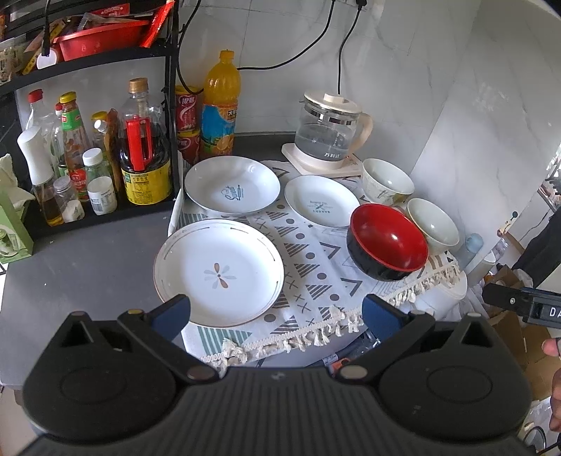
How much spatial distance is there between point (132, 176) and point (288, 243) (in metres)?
0.31

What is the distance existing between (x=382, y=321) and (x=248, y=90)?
0.62 m

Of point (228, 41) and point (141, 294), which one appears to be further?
point (228, 41)

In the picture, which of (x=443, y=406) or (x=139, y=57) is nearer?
(x=443, y=406)

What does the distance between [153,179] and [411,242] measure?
50.3 centimetres

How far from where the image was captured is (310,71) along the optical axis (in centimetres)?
59.8

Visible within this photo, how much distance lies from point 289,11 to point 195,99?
312mm

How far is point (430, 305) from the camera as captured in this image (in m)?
0.90

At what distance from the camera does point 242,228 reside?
0.45m

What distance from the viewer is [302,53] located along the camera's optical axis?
0.54m

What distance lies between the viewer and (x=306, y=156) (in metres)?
0.64

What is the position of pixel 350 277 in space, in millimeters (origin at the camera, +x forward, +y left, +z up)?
(455, -132, -78)

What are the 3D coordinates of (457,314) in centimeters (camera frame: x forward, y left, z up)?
(93.1, -80.9, -36.0)

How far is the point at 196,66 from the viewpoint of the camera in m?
0.48

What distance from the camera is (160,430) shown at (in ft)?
0.12

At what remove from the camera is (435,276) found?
1.707 feet

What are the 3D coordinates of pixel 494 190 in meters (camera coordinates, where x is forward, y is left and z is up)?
(0.804, -0.913, 0.182)

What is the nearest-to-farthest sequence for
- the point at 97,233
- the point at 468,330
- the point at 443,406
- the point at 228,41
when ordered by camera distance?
the point at 443,406, the point at 468,330, the point at 97,233, the point at 228,41

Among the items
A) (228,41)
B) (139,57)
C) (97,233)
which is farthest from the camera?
(228,41)

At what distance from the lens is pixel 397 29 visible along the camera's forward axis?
1.832 feet

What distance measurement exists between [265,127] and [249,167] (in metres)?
0.17

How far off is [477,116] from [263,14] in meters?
0.95

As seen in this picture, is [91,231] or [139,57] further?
[91,231]
